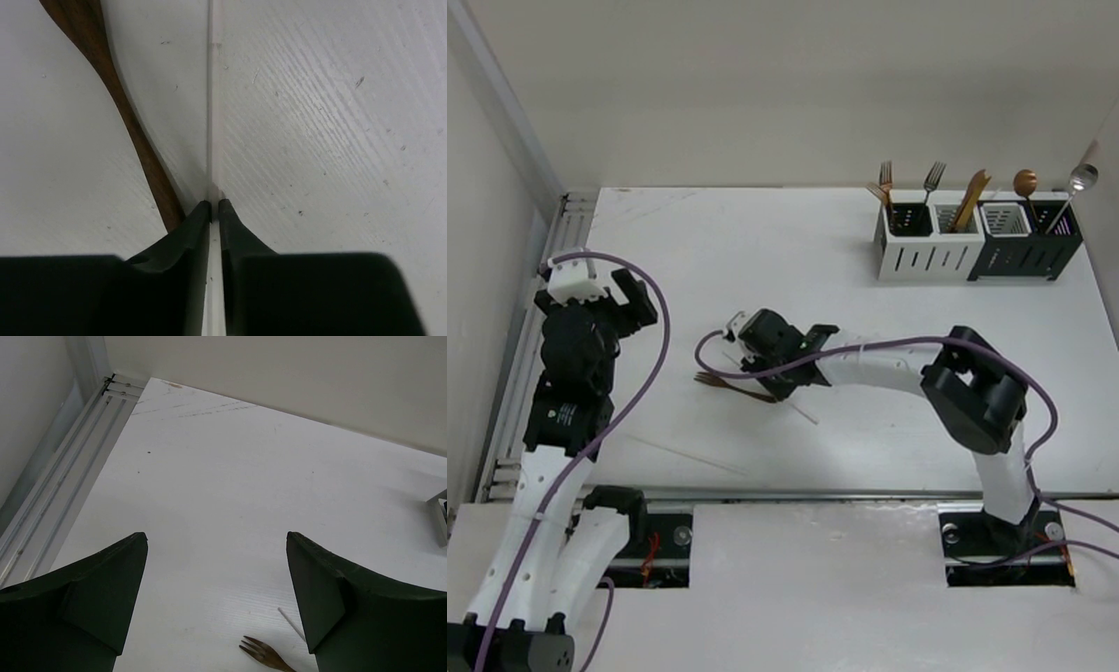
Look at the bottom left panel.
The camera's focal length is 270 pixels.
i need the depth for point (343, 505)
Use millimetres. 517 mm from the camera.
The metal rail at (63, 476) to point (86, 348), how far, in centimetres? Close to 34.1 cm.
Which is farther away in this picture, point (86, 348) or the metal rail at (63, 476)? Point (86, 348), by depth.
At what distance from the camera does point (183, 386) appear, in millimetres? 603 mm or so.
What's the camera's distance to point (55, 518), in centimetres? About 41.9 cm from the camera.
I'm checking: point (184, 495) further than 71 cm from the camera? No.
